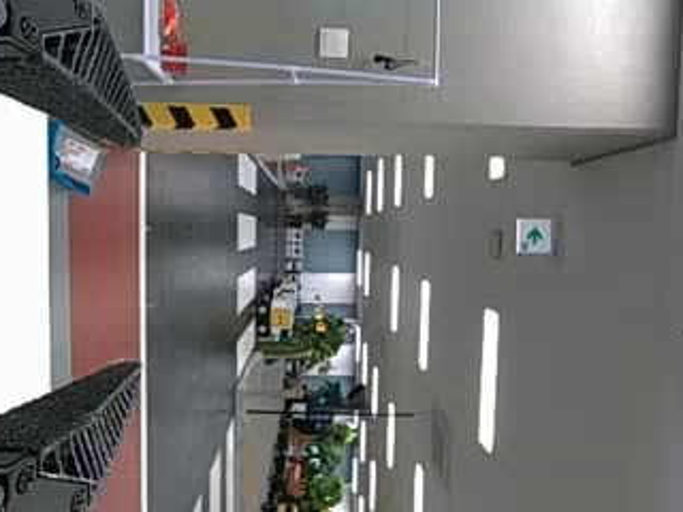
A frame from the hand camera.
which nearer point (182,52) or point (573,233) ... point (182,52)
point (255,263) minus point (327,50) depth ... 6.23 metres
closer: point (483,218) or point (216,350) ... point (483,218)
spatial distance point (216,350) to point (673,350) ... 4.36 metres
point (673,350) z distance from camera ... 2.10 metres
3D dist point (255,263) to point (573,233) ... 6.10 metres
